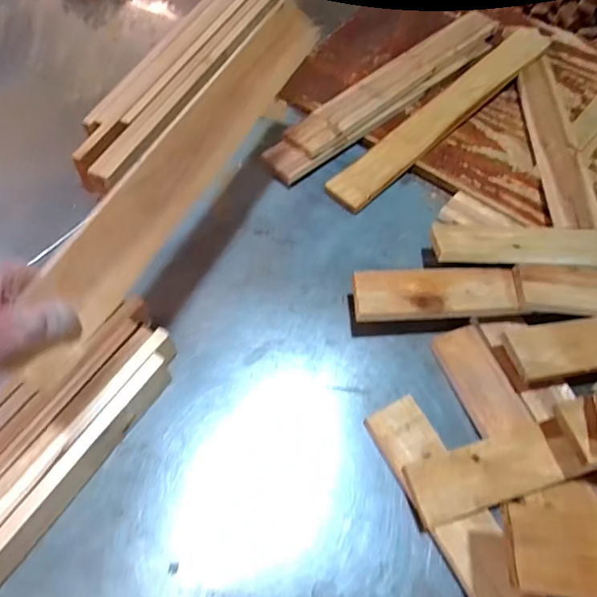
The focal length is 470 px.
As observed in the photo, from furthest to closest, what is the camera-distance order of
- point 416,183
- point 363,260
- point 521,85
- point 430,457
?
1. point 521,85
2. point 416,183
3. point 363,260
4. point 430,457

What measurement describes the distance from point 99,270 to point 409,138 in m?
0.493

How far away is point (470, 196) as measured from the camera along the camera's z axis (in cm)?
67.5

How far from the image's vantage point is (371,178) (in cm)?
65.7

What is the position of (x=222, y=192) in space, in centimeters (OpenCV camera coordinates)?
(-10.5, -14.6, 65.3)

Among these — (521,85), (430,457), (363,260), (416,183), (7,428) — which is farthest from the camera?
(521,85)

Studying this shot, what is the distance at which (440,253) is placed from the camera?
55.0cm

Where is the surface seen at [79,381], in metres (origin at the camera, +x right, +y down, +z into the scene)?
(-0.211, 0.080, 0.456)

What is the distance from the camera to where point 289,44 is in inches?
20.83

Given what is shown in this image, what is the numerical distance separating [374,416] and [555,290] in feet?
0.873

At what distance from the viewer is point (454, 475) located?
0.467 meters

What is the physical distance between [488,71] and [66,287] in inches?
28.84

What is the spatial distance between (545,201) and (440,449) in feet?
1.288

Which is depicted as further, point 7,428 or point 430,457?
point 430,457

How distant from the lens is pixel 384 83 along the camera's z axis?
0.725 metres

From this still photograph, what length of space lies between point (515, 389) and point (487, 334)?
7.0 cm

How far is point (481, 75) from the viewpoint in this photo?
77.2 cm

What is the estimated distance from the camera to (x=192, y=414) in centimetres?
51.0

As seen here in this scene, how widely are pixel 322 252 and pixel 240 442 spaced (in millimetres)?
266

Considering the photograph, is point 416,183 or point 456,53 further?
point 456,53

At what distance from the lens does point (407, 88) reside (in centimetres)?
73.4

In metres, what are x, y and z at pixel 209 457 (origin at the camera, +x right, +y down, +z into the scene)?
(-0.092, 0.165, 0.491)
